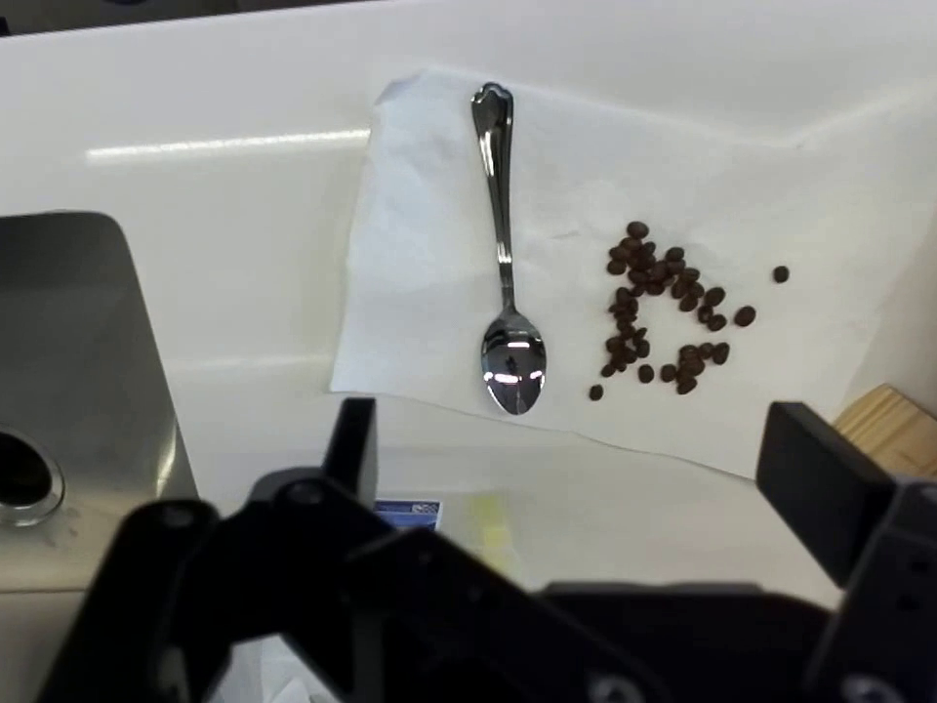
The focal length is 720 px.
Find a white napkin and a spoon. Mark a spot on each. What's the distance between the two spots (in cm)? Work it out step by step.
White napkin: pixel (815, 203), depth: about 34.7 cm
Spoon: pixel (511, 348), depth: about 37.9 cm
Gap across the image: about 15.9 cm
Depth gap = 37.9 - 34.7 = 3.2 cm
Distance = sqrt(gap across the image^2 + depth gap^2) = sqrt(15.9^2 + 3.2^2) = 16.2 cm
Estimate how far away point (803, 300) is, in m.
0.369
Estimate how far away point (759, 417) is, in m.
0.402
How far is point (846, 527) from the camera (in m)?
0.128
